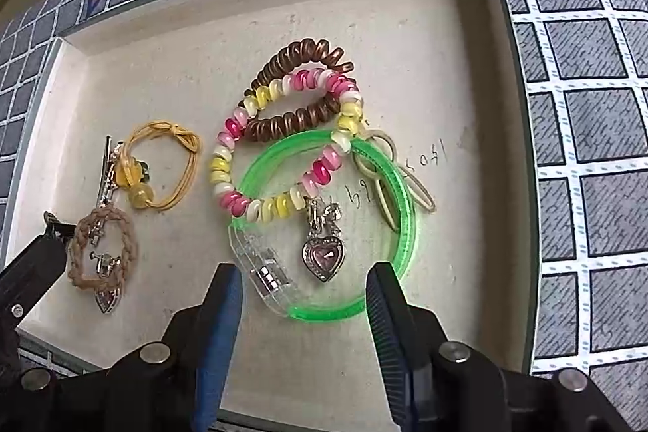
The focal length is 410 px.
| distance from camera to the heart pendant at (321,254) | 17.0 centimetres |
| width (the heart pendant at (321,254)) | 1.7 centimetres |
